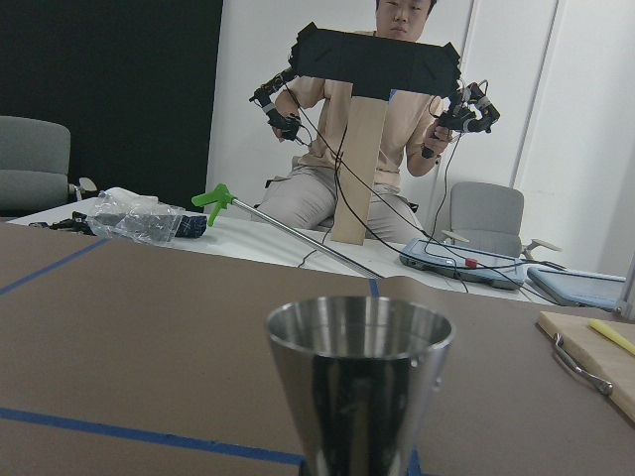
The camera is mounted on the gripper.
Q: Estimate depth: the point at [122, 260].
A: 61.3 cm
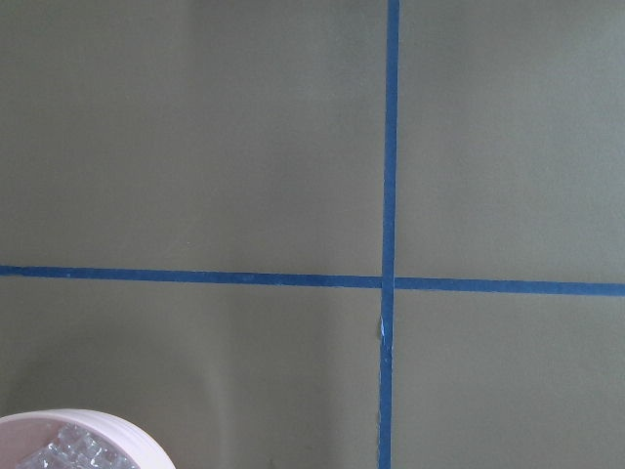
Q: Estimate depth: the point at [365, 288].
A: 38.4 cm
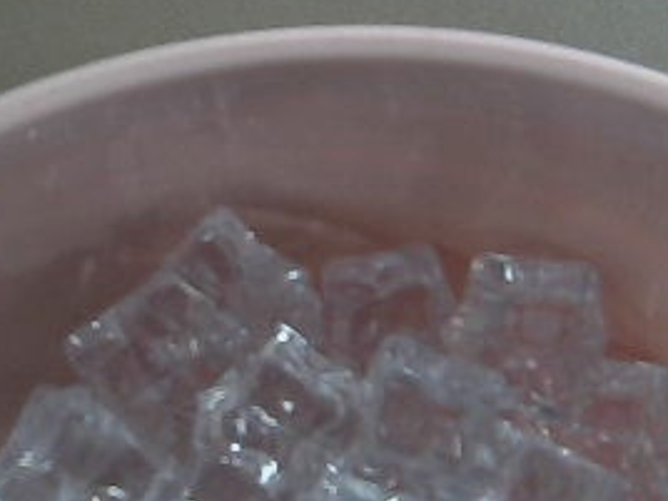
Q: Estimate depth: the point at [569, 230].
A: 16.5 cm
